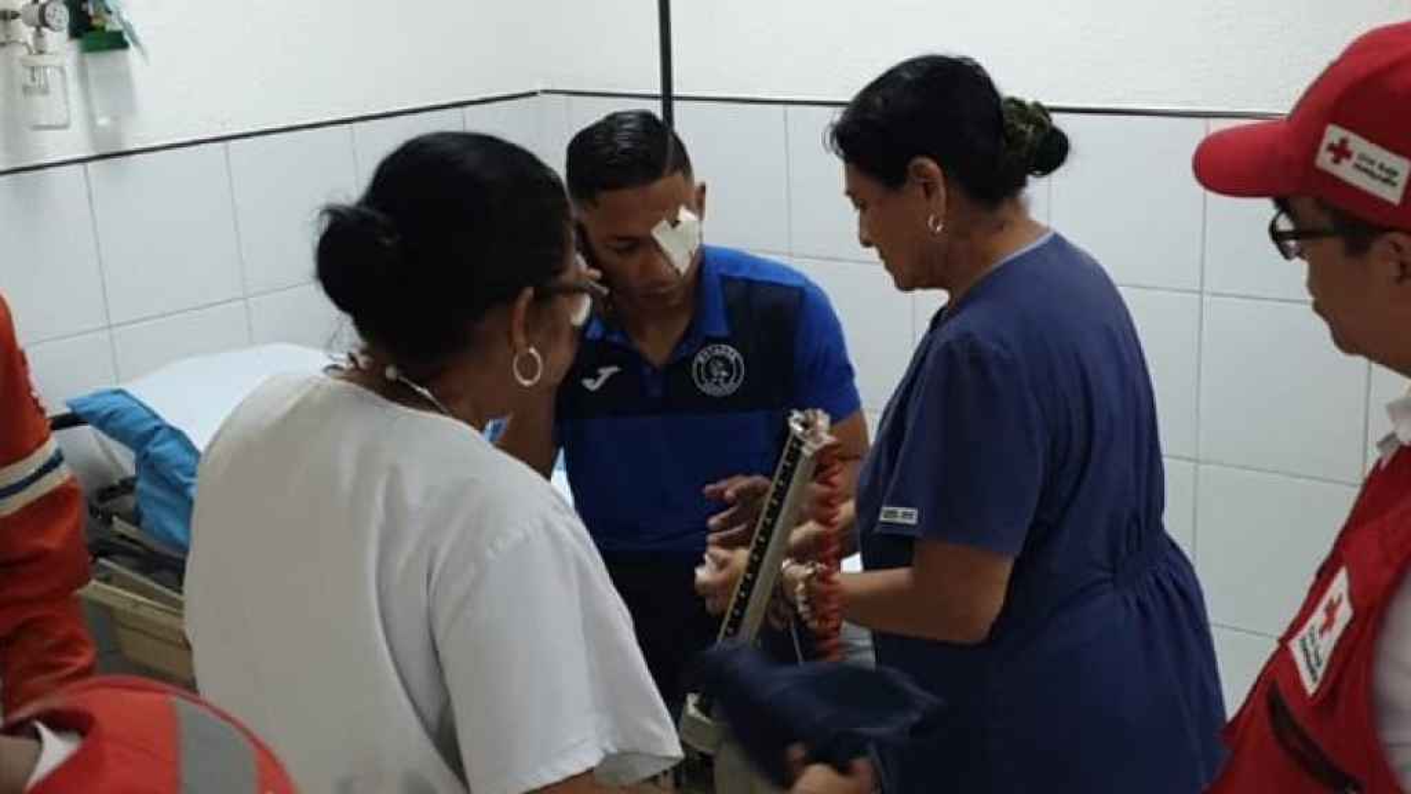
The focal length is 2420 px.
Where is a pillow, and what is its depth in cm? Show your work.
Position in the image: (183, 423)
Endpoints: (132, 472), (291, 345)
Size in the image = √((291 - 132)² + (472 - 345)²) = 203 px
True size ≈ 36.7 cm
Depth = focal length · true size / size in the image = 2420 · 36.7 / 203 = 437.5 cm
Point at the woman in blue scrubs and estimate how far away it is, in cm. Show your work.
Position in the image: (1016, 469)
Endpoints: (926, 57), (1090, 791)
Size in the image = √((1090 - 926)² + (791 - 57)²) = 752 px
True size ≈ 99.7 cm
Depth = focal length · true size / size in the image = 2420 · 99.7 / 752 = 320.8 cm
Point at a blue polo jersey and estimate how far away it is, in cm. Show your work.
Position in the image: (696, 403)
Endpoints: (580, 510), (820, 290)
Size in the image = √((820 - 580)² + (510 - 290)²) = 326 px
True size ≈ 48.2 cm
Depth = focal length · true size / size in the image = 2420 · 48.2 / 326 = 357.8 cm
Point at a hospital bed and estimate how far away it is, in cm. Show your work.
Position in the image: (161, 490)
Endpoints: (106, 641), (208, 357)
Size in the image = √((208 - 106)² + (641 - 357)²) = 302 px
True size ≈ 54.6 cm
Depth = focal length · true size / size in the image = 2420 · 54.6 / 302 = 437.5 cm
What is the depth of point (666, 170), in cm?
349.7
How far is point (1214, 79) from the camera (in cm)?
430.8
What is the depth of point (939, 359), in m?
3.134
